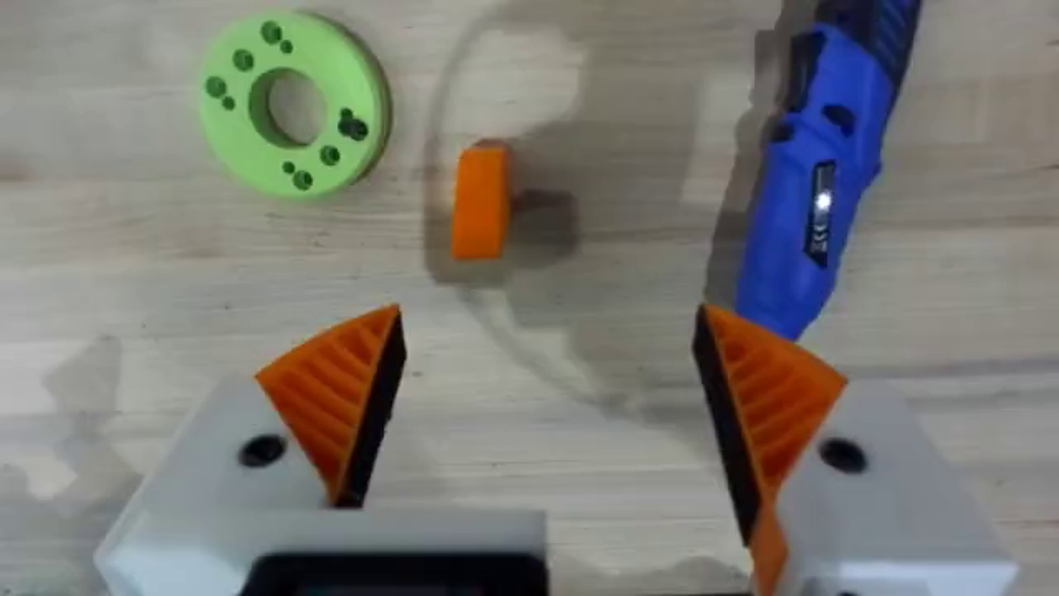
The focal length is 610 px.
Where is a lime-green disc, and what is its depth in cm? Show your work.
Location: (273, 43)
Opposite edges: (199, 105), (389, 105)
Apparent size = 389 - 199 = 190 px
Actual size: about 9.0 cm
Depth = focal length * actual size / apparent size = 610 * 9.0 / 190 = 28.9 cm
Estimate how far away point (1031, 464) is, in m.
0.37
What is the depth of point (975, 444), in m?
0.36
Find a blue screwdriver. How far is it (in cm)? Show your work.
Location: (851, 55)
Opposite edges: (766, 149), (876, 174)
Apparent size = sqrt((876 - 766)^2 + (174 - 149)^2) = 113 px
Actual size: about 5.1 cm
Depth = focal length * actual size / apparent size = 610 * 5.1 / 113 = 27.5 cm
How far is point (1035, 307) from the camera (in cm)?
33.7
